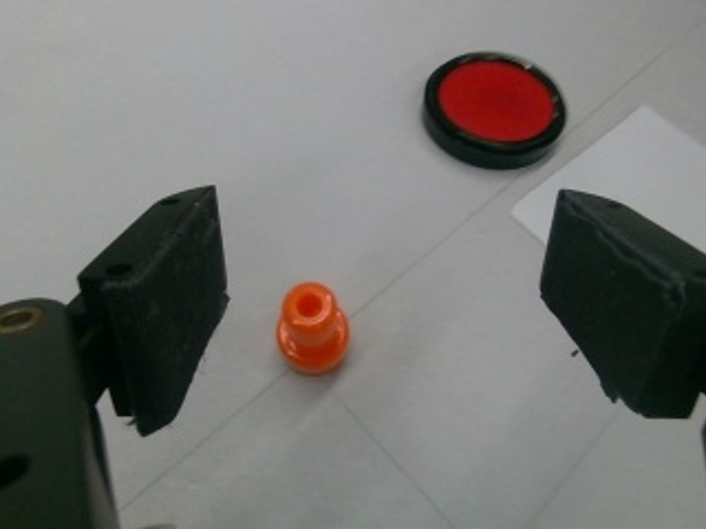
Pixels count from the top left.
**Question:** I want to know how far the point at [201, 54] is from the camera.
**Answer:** Around 25.5 centimeters.

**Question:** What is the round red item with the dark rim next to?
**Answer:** It is next to a white sheet that looks like paper.

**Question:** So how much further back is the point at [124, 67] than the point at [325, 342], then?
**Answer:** Around 8.8 centimeters.

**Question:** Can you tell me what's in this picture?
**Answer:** Two dark gripper fingers reach over a pale surface with a small orange peg-like piece between them, a round red disc with a black rim further back, and a white sheet on the right.

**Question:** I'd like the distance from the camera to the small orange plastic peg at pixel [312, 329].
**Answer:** Around 14.9 centimeters.

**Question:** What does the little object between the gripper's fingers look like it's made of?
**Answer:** Shiny plastic

